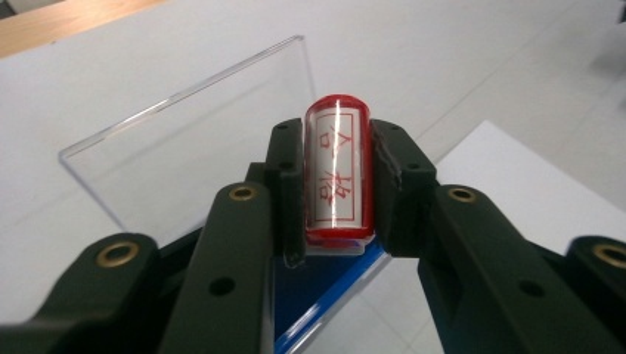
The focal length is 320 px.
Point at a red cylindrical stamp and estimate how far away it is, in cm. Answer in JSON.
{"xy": [337, 140], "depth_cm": 10.3}
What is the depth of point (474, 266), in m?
0.058
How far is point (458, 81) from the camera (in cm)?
31.2
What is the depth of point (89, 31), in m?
0.314
